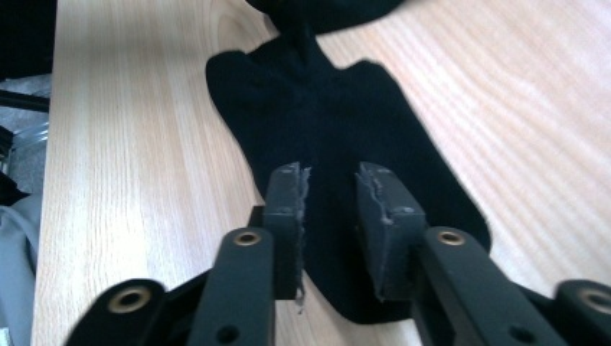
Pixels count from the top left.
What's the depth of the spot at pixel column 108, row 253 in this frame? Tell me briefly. The spot at pixel column 108, row 253 lies at roughly 14.7 centimeters from the camera.
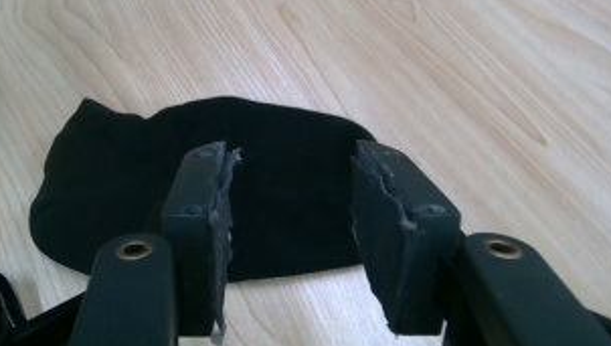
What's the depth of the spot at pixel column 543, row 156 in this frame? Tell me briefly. The spot at pixel column 543, row 156 lies at roughly 21.6 centimeters from the camera.
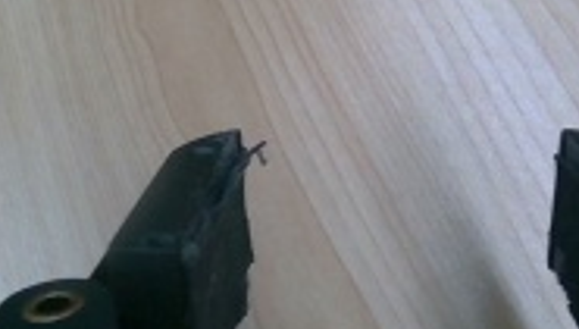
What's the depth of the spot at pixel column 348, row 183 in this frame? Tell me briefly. The spot at pixel column 348, row 183 lies at roughly 15.6 centimeters from the camera.
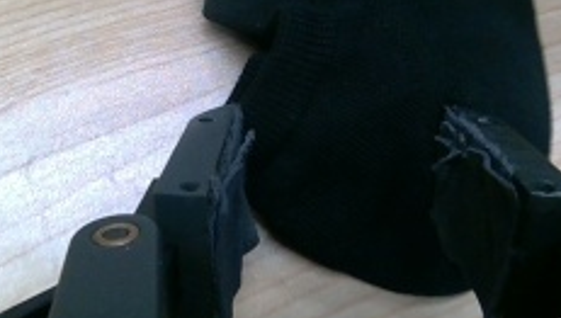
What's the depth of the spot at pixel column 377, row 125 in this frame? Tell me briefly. The spot at pixel column 377, row 125 lies at roughly 10.0 centimeters from the camera.
